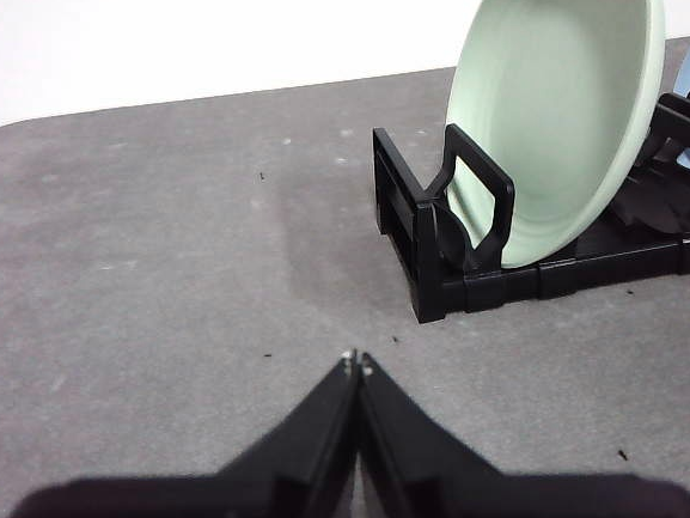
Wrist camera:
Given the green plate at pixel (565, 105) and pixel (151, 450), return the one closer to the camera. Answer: Pixel (151, 450).
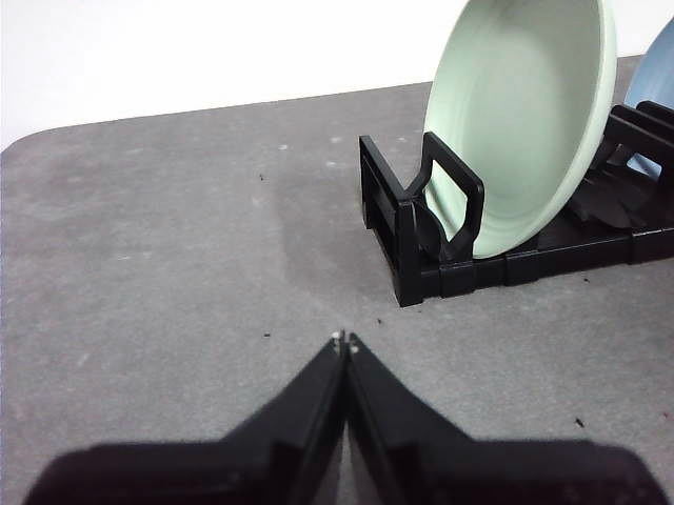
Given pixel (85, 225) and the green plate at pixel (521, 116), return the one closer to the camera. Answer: The green plate at pixel (521, 116).
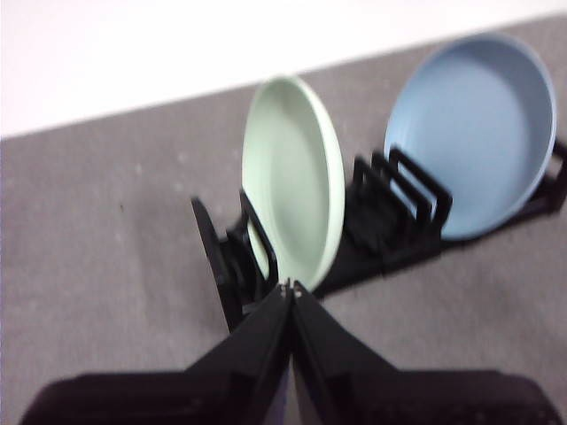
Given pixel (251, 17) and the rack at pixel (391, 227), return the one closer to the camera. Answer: The rack at pixel (391, 227).
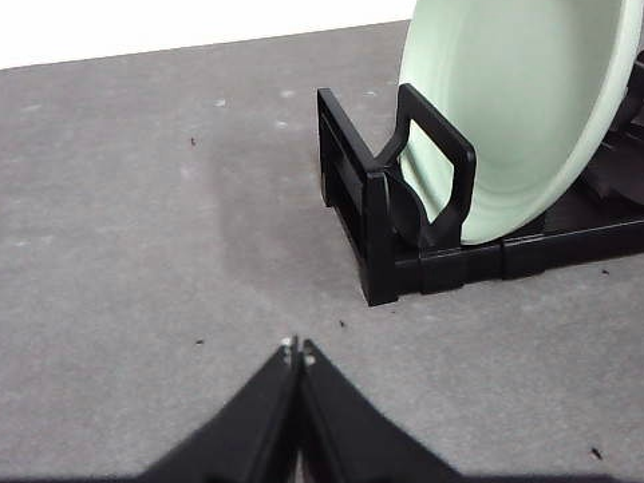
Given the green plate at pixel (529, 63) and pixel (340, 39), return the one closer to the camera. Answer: The green plate at pixel (529, 63).
